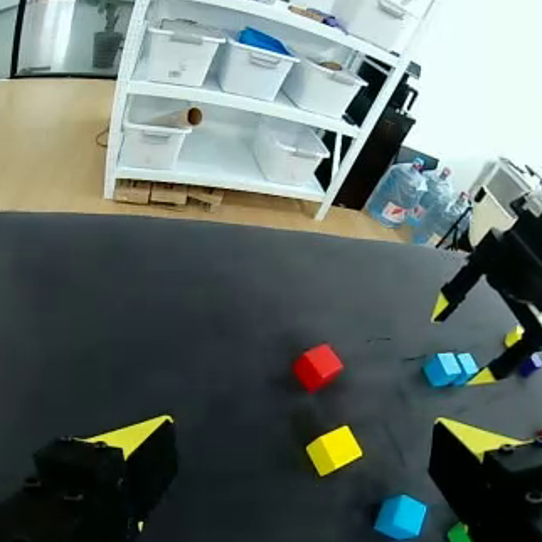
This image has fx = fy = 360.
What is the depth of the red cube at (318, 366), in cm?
34.3
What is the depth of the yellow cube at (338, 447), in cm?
29.1
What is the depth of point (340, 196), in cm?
207.2
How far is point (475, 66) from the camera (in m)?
1.882
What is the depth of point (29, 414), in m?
0.204
